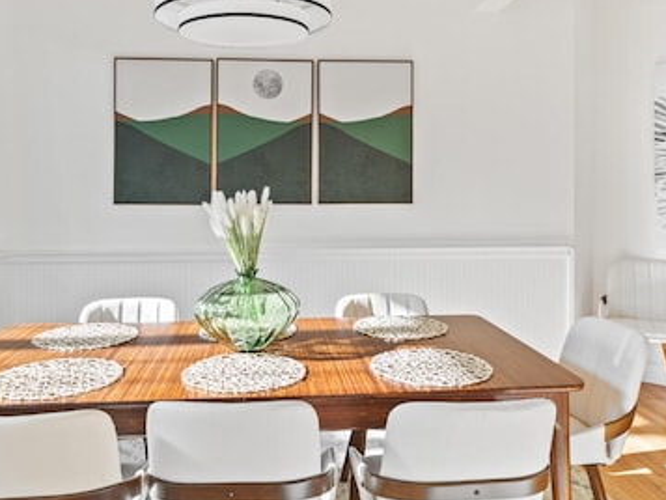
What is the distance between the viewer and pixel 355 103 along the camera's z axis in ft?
13.4

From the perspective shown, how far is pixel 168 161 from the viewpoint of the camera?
158 inches

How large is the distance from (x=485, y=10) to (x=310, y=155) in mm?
1401

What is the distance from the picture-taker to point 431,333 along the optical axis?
2575 mm

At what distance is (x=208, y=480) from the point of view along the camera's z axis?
1.62m

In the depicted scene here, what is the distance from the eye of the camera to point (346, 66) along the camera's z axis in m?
4.05

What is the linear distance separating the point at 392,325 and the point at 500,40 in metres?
2.34

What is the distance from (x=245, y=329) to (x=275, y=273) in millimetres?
1834

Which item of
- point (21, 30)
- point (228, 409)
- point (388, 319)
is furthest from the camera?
point (21, 30)

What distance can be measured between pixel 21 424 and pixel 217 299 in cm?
86

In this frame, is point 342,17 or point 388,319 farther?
point 342,17

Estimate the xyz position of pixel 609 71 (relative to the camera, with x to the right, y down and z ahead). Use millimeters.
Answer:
(1826, -1185, 4382)

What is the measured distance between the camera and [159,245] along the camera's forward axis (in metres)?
4.06

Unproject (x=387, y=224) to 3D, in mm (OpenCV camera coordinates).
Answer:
(336, -164, 4177)

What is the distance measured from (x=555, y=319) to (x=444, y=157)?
1.24 m

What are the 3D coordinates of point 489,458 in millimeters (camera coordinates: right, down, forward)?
(378, 501, 1670)

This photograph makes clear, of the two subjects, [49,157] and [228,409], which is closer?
[228,409]

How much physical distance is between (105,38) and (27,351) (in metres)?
2.32

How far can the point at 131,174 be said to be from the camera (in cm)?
398

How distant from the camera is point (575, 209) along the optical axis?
169 inches

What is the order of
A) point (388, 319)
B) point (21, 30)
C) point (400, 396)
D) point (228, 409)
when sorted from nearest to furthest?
point (228, 409)
point (400, 396)
point (388, 319)
point (21, 30)

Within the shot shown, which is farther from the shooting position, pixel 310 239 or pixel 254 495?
pixel 310 239

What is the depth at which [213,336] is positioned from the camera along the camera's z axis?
2.31 m
